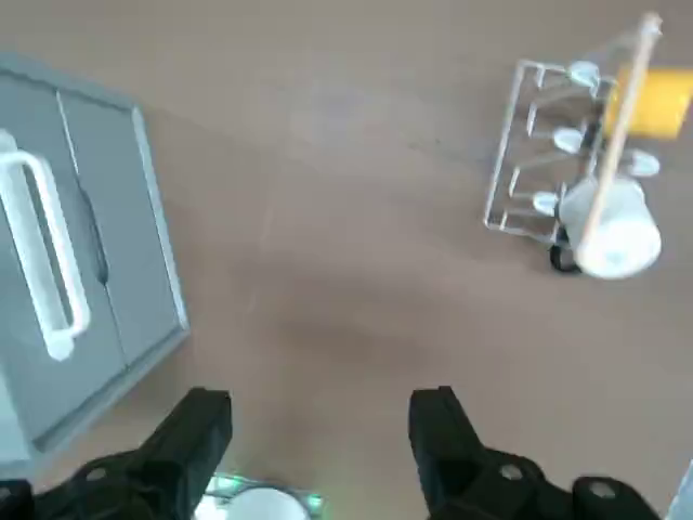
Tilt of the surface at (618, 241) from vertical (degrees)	64 degrees
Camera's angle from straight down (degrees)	11 degrees
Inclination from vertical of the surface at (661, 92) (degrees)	72 degrees
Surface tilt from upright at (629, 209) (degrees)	38 degrees
